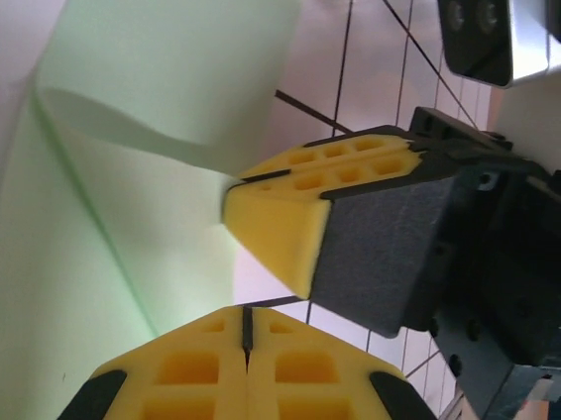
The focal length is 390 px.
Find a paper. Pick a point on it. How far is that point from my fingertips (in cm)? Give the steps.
Where the fingertips would meet: pixel (247, 327), depth ≈ 9.4 cm
Paper: pixel (112, 251), depth ≈ 12.4 cm
Forward = object depth - fingertip depth = 12.4 - 9.4 = 3.0 cm
Right of the fingertips ≈ -4.2 cm
Down from the fingertips ≈ -1.3 cm
Total distance = sqrt(forward^2 + right^2 + down^2) = sqrt(3.0^2 + (-4.2)^2 + (-1.3)^2) = 5.3 cm
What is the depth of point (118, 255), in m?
0.13
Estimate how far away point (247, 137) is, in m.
0.17
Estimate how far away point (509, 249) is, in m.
0.11
